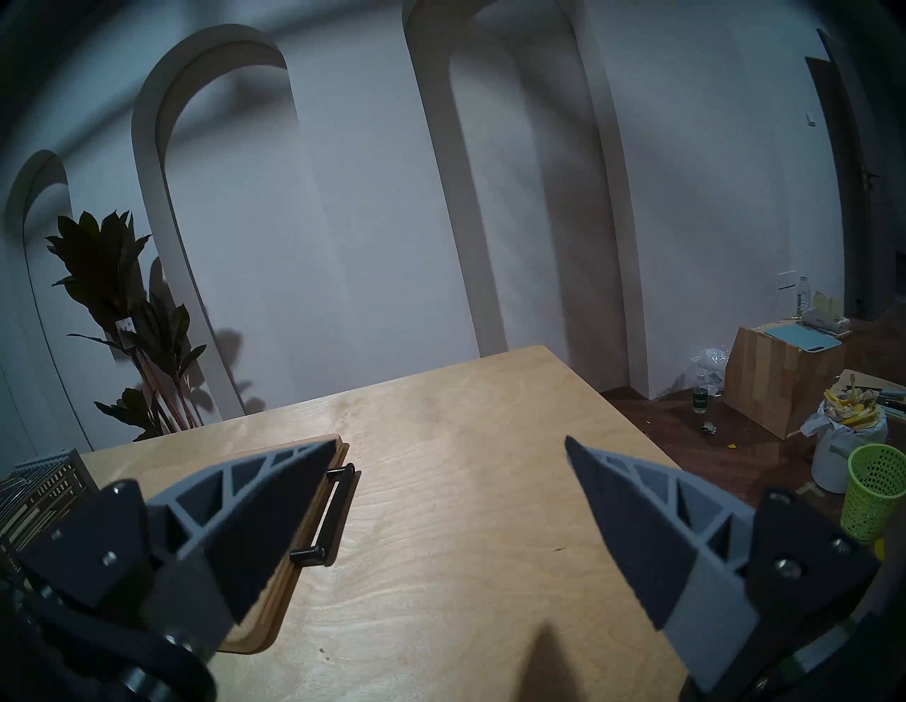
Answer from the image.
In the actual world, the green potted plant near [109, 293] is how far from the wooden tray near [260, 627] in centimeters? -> around 171.7 cm
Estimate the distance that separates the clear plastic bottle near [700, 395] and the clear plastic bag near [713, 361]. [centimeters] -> around 17.7 cm
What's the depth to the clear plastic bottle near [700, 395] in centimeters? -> around 146.2 cm
